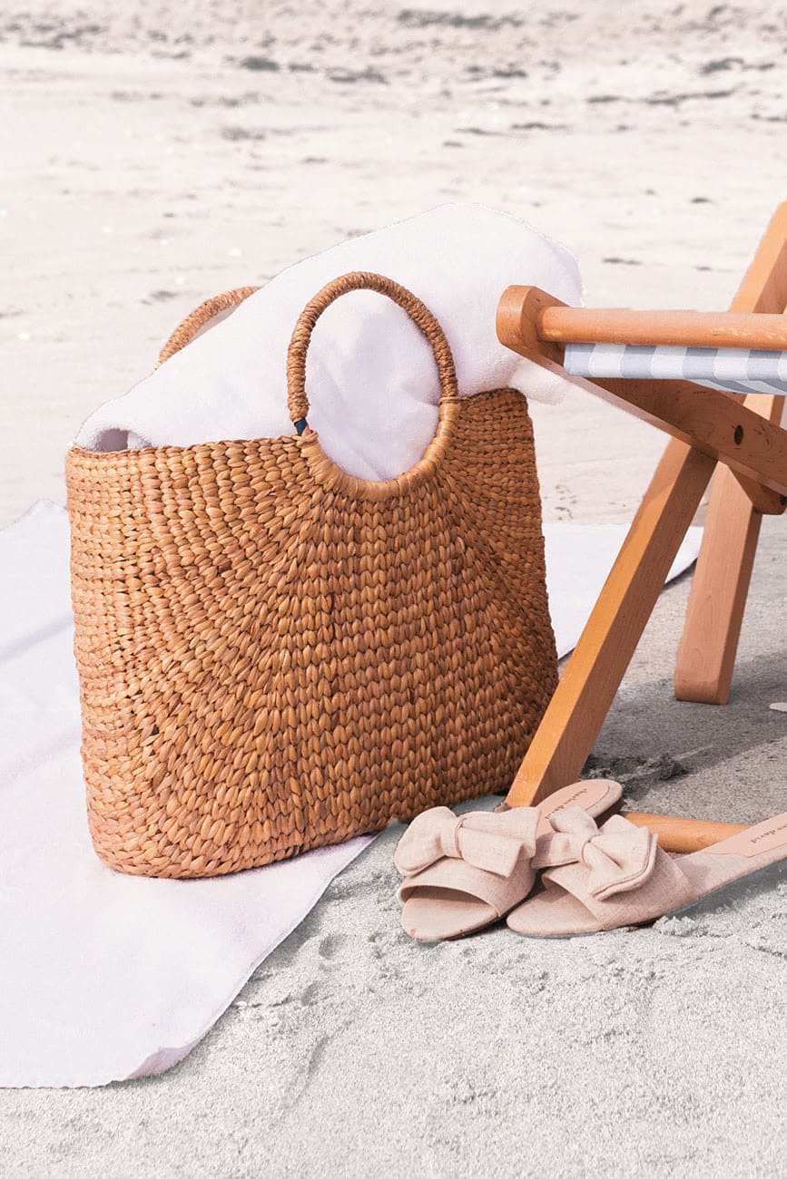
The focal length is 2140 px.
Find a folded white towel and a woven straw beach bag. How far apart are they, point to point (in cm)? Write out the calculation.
Folded white towel: at (353, 346), depth ~ 178.4 cm
Woven straw beach bag: at (302, 628), depth ~ 174.3 cm
Offset across the image ~ 23.7 cm
Depth offset = 178.4 - 174.3 = 4.1 cm
Total distance = sqrt(offset across the image**2 + depth offset**2) = sqrt(23.7**2 + 4.1**2) = 24.1 cm
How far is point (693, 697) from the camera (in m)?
2.12
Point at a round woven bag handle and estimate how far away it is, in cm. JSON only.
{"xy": [326, 301], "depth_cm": 172.6}
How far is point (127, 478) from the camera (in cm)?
171.1
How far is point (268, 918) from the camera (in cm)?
168.6
